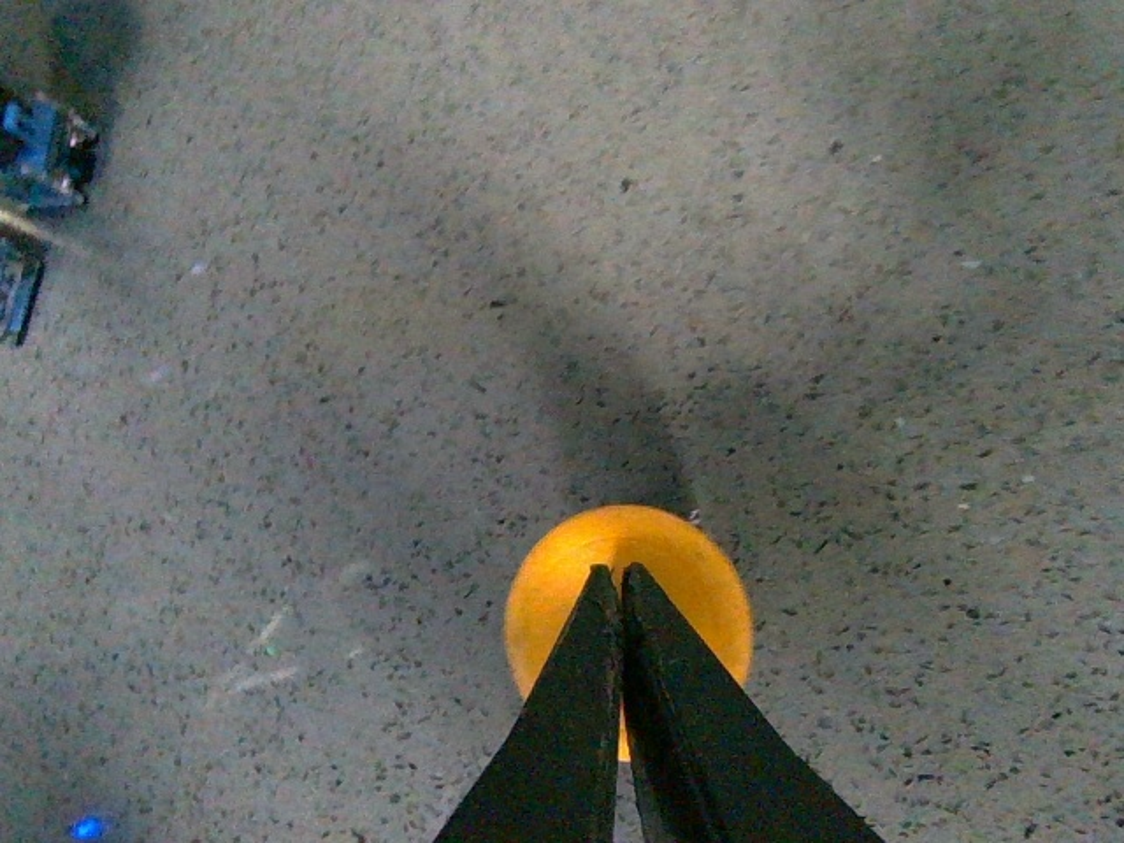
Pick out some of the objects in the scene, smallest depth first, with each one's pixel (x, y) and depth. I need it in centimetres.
- yellow ball: [696, 575]; 10.4 cm
- blue plastic object: [46, 158]; 23.2 cm

